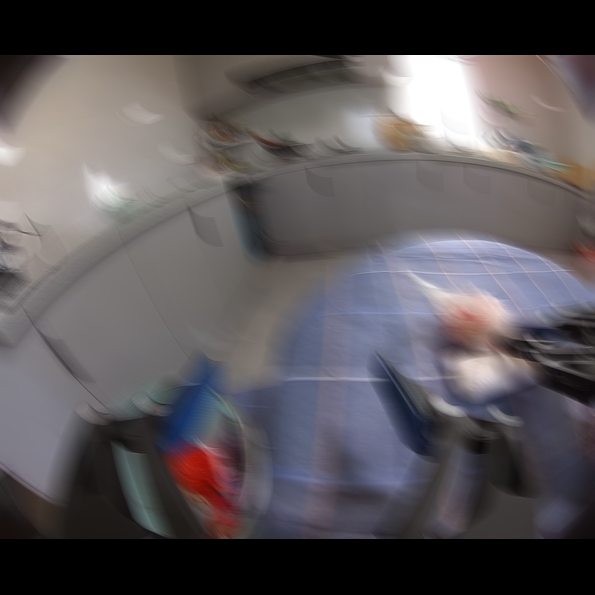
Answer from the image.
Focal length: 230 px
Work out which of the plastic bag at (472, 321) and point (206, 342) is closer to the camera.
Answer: The plastic bag at (472, 321)
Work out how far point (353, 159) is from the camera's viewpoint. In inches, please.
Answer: 52.9 inches
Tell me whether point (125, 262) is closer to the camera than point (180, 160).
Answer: Yes
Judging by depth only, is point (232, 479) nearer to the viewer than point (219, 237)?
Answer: Yes
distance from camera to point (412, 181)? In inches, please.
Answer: 52.6 inches
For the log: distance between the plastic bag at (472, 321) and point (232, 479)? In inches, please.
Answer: 11.6 inches
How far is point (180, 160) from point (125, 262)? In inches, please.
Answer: 53.8 inches
